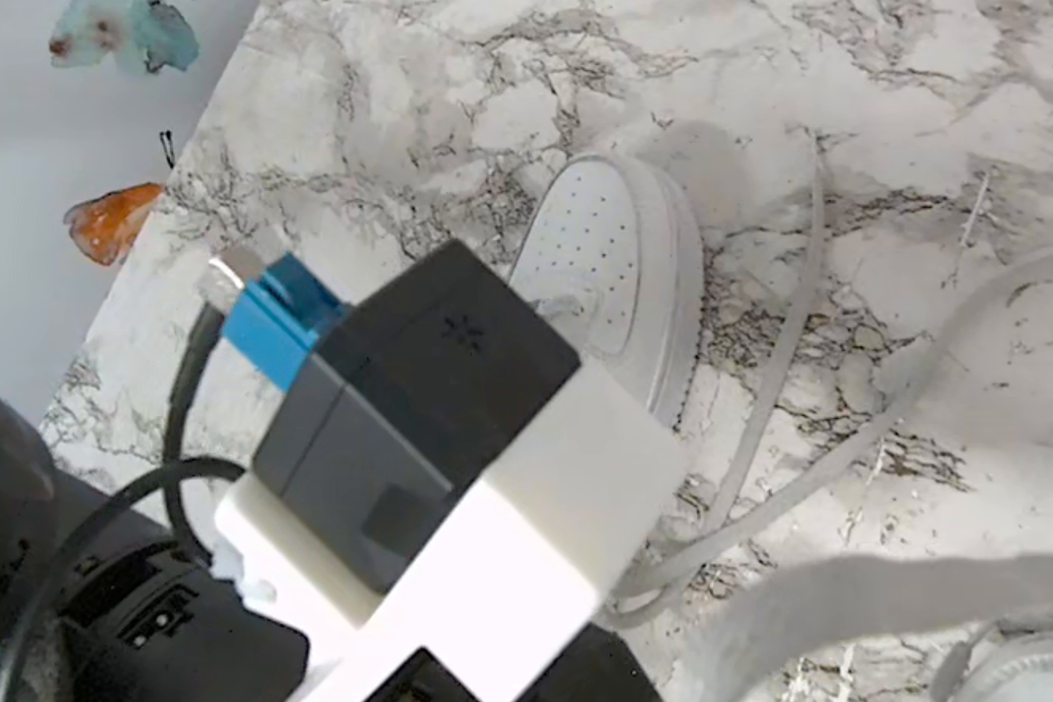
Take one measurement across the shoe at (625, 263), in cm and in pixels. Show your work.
Real size: about 8.2 cm
Edge pixels: (546, 194), (697, 327)
Size in the image = sqrt((697 - 546)^2 + (327 - 194)^2) = 201 px
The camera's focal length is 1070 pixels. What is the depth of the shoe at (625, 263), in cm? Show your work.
Distance = focal length * real size / size in the image = 1070 * 8.2 / 201 = 43.7 cm
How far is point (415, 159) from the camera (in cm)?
58.5
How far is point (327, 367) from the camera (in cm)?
12.9
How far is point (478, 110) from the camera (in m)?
0.575
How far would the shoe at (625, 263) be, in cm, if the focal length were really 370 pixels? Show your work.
Distance = focal length * real size / size in the image = 370 * 8.2 / 201 = 15.1 cm
